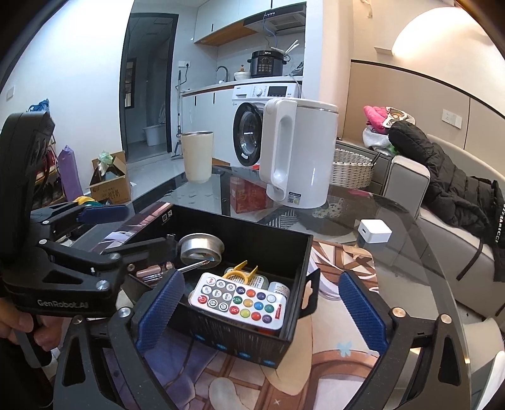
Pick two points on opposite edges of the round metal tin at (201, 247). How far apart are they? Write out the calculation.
Physical size ≈ 3.0 cm
Endpoints: (201, 233), (202, 260)
Size in pixels = sqrt((202 - 201)^2 + (260 - 233)^2) = 27 px
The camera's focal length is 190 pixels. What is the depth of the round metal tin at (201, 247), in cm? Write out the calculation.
Depth = focal length * physical size / size in pixels = 190 * 3.0 / 27 = 21.1 cm
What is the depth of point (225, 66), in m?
1.902
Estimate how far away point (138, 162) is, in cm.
198.3
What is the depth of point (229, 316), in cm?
15.0
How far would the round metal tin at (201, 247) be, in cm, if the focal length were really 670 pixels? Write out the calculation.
Depth = focal length * physical size / size in pixels = 670 * 3.0 / 27 = 74.4 cm
